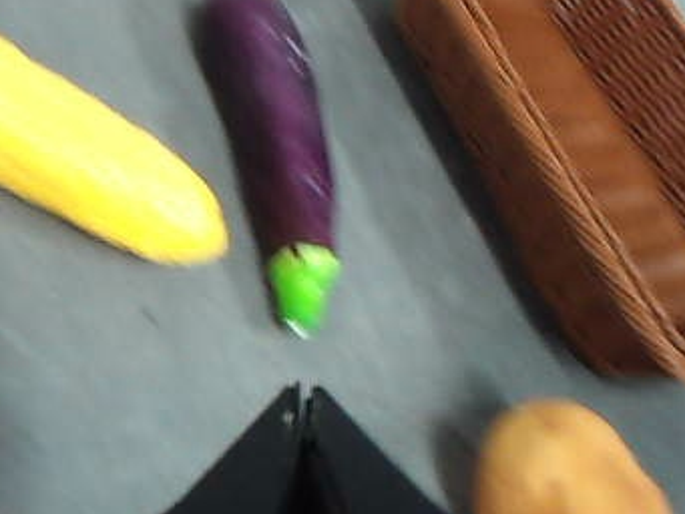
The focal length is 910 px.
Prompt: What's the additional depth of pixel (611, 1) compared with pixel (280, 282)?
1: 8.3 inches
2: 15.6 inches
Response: 1: 8.3 inches

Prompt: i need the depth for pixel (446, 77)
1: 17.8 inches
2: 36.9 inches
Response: 1: 17.8 inches

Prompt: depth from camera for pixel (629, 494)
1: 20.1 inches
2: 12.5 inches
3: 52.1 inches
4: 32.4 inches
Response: 2: 12.5 inches

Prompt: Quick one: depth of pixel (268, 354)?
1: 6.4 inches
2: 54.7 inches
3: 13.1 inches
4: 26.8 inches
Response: 3: 13.1 inches

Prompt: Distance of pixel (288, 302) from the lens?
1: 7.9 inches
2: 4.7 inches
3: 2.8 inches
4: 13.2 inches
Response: 4: 13.2 inches

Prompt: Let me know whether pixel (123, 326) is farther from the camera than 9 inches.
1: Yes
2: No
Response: 1: Yes

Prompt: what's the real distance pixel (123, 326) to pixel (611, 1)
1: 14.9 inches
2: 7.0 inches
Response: 1: 14.9 inches

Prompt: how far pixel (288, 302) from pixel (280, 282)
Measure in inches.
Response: 0.3 inches

